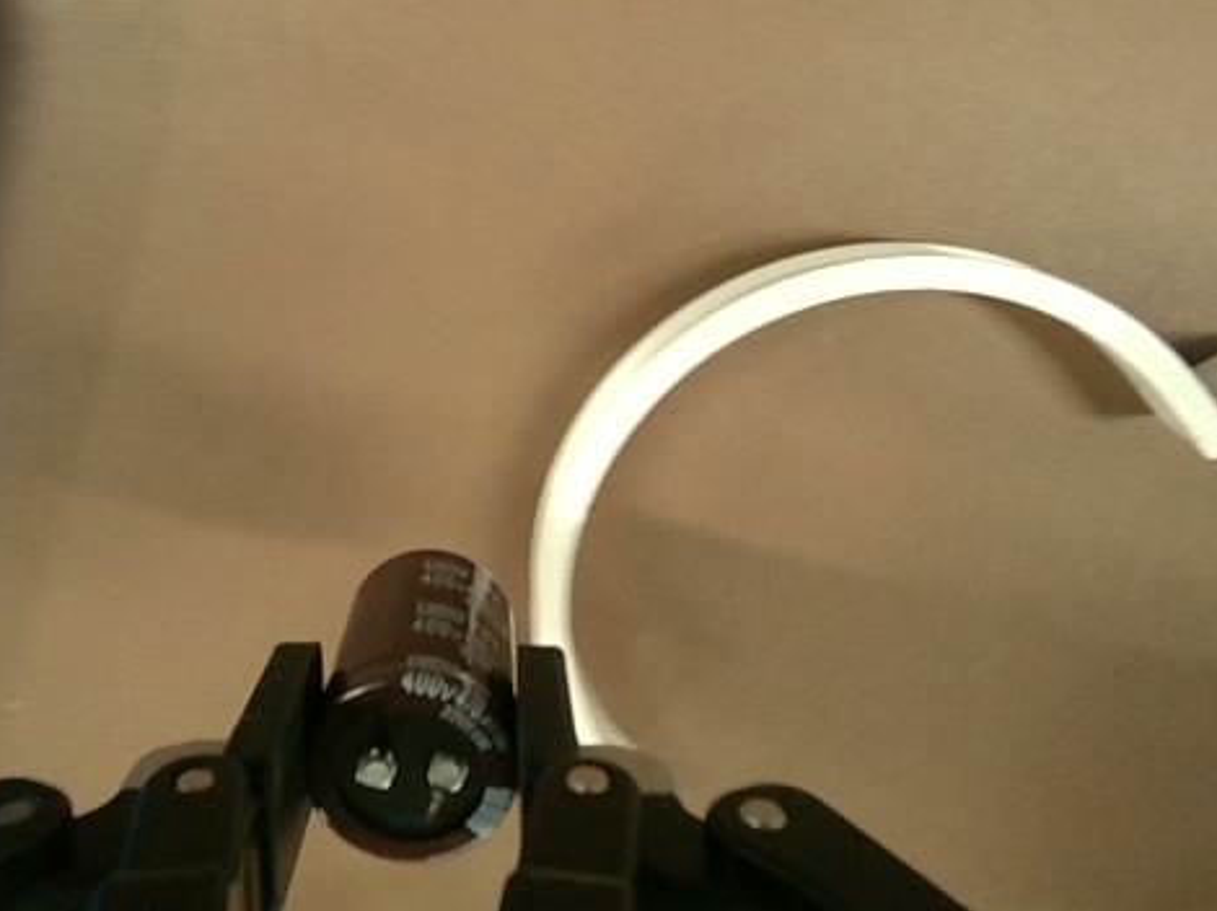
[request] The capacitor at pixel 418,710: how wide?
[reply] Around 2.6 cm, I'd say.
[request] How much distance separates the camera from the capacitor at pixel 418,710?
[reply] Its depth is about 13.6 cm.
